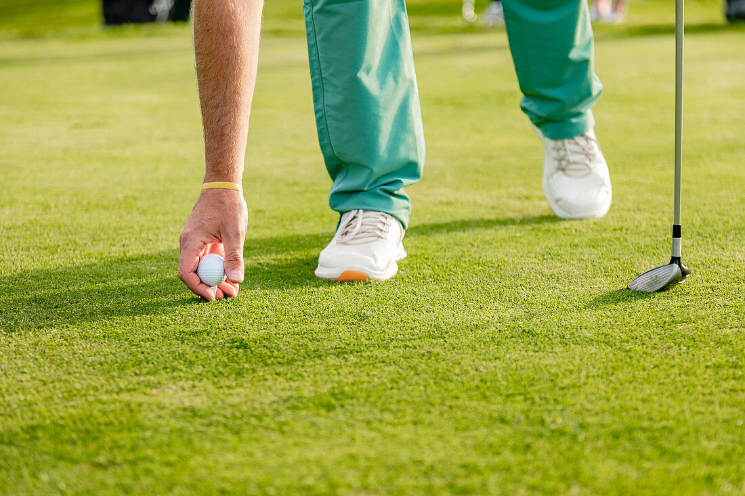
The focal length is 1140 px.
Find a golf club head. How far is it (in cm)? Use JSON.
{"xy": [661, 277], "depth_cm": 174.3}
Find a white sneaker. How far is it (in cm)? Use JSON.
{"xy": [363, 248], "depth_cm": 186.0}
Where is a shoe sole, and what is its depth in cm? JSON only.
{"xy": [359, 272], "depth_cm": 185.2}
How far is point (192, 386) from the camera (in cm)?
147.9
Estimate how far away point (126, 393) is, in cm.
146.5
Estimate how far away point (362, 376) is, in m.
1.50
